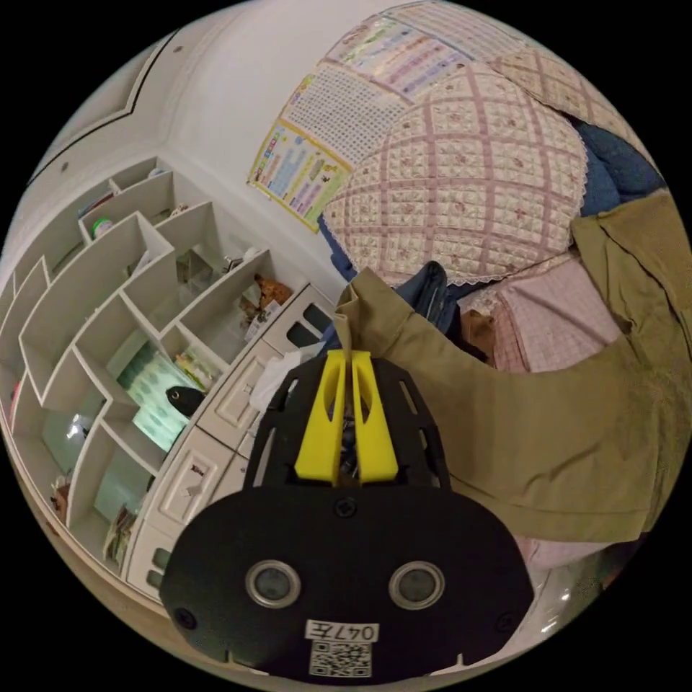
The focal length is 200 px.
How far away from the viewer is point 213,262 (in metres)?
1.929

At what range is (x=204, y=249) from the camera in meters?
1.881

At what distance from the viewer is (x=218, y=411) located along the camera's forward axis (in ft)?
3.163

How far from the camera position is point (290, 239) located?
5.531ft

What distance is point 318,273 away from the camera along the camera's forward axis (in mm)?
1751

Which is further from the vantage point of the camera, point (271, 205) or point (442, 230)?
point (271, 205)

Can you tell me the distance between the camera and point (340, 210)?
3.104ft

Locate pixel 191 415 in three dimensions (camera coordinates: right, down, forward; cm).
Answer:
(-89.7, 36.1, 93.2)

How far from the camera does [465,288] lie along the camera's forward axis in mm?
741

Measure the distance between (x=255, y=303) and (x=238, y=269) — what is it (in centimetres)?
46.4

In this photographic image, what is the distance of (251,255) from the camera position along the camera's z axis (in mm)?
1580

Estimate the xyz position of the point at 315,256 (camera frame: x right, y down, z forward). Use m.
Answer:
(-0.292, -0.867, 1.723)

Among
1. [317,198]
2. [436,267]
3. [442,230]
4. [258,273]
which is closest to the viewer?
[436,267]

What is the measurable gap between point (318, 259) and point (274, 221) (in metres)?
0.578

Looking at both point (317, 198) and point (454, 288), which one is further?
point (317, 198)

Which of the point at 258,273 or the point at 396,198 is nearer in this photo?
the point at 396,198

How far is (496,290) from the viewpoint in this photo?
2.113 feet

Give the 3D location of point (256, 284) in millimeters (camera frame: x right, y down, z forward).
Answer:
(-880, -657, 1790)

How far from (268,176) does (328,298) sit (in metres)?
1.278

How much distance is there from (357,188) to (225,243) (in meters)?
1.640

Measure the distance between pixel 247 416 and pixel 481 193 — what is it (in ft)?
4.993

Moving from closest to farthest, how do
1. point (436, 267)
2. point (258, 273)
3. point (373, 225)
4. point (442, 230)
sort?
point (436, 267) → point (442, 230) → point (373, 225) → point (258, 273)

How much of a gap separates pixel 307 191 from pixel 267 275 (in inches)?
33.63
